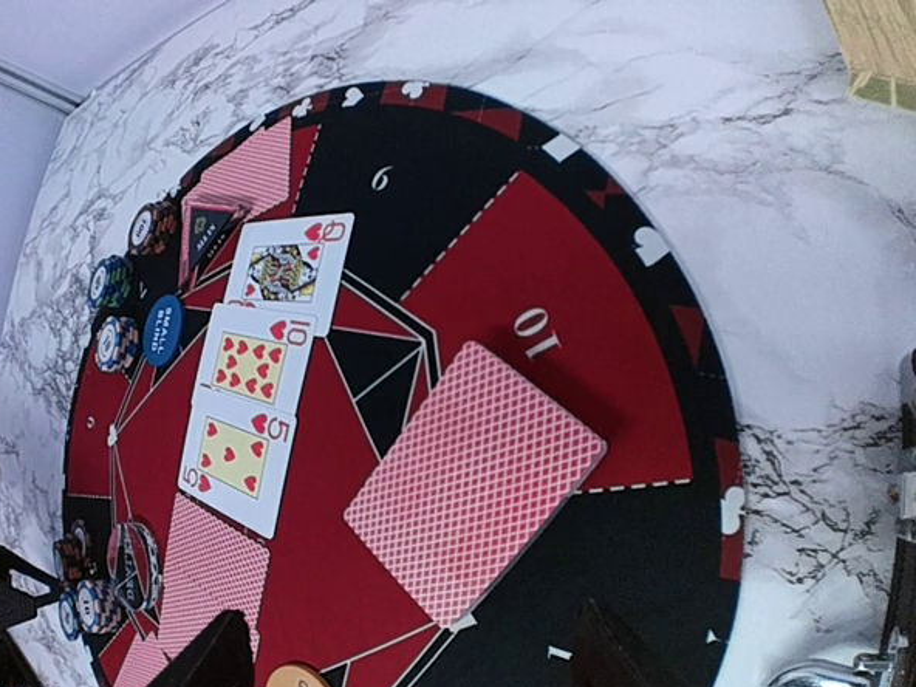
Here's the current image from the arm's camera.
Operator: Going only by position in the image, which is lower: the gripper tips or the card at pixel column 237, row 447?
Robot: the gripper tips
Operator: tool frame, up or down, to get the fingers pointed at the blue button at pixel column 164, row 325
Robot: down
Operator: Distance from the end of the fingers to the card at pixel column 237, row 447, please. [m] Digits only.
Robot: 0.200
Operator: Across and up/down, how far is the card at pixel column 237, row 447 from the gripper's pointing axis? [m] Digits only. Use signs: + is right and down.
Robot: (-0.090, 0.069)
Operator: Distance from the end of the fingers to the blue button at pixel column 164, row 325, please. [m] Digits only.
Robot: 0.294
